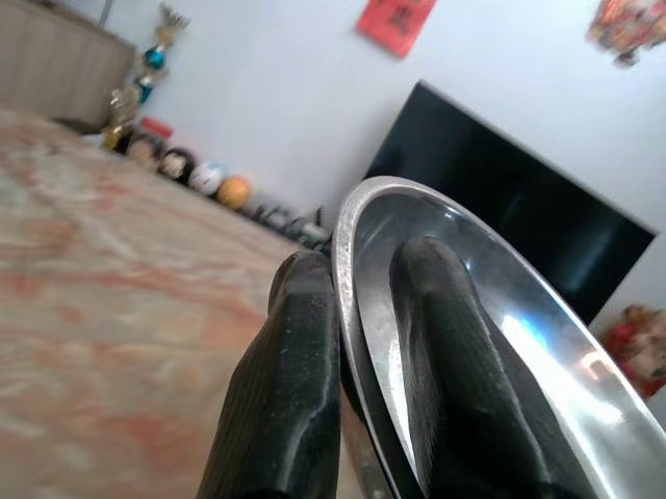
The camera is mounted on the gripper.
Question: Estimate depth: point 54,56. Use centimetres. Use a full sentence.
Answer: Point 54,56 is at a depth of 100.2 centimetres.

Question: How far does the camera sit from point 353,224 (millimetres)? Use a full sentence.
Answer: The distance between the lens and point 353,224 is 114 millimetres.

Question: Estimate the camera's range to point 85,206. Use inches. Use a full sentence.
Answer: Point 85,206 appears at a camera distance of 20.6 inches.

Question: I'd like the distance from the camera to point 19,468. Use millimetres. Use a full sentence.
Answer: The range from the camera to point 19,468 is 220 millimetres.

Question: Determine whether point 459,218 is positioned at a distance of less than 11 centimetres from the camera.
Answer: No

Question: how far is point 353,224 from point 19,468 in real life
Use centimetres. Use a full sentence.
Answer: The Euclidean distance from point 19,468 to point 353,224 measures 23.5 centimetres.

